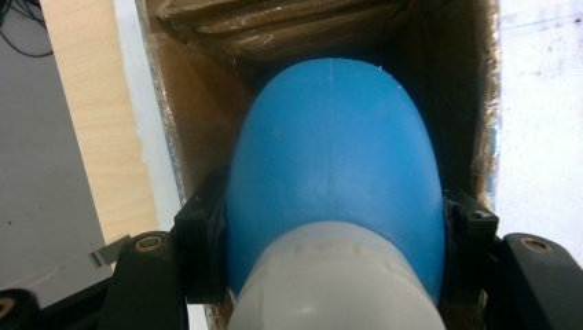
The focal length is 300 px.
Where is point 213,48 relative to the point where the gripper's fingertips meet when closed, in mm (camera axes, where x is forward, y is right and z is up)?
(27, -46, 62)

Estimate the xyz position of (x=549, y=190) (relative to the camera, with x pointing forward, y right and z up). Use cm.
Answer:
(24.3, 21.1, -2.1)

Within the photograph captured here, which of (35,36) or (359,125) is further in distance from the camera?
(35,36)

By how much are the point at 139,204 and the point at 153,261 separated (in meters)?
0.287

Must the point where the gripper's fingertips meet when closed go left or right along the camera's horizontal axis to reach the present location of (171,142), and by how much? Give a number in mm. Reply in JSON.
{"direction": "left", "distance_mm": 51}

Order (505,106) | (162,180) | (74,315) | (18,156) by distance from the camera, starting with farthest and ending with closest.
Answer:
1. (18,156)
2. (162,180)
3. (505,106)
4. (74,315)

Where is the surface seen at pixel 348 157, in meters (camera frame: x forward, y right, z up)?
(0.075, 0.014, 0.002)

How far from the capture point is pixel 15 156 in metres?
1.079

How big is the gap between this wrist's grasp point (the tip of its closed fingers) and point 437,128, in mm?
52

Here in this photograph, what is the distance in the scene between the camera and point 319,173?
74 mm

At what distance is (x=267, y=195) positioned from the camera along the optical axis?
7.5cm

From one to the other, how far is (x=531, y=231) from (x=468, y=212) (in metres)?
0.241

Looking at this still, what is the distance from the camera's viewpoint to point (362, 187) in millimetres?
73

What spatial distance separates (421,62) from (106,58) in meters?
0.296

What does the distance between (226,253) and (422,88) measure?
0.360 ft

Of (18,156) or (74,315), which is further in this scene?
(18,156)

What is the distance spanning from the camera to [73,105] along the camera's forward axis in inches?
12.22

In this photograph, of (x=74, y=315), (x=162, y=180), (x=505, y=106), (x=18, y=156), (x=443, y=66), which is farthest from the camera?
(x=18, y=156)

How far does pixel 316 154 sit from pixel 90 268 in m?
1.339

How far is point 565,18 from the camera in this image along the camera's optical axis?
0.727 ft

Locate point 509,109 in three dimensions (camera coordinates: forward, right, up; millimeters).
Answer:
(236, 174, 45)

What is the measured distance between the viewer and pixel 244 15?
12.2 centimetres

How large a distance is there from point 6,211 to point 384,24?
59.36 inches

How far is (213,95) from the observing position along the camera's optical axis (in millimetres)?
135

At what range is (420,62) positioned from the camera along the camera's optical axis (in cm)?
13.3

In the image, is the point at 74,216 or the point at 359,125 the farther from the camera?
the point at 74,216

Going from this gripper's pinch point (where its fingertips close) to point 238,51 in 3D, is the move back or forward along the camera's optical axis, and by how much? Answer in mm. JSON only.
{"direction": "forward", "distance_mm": 46}
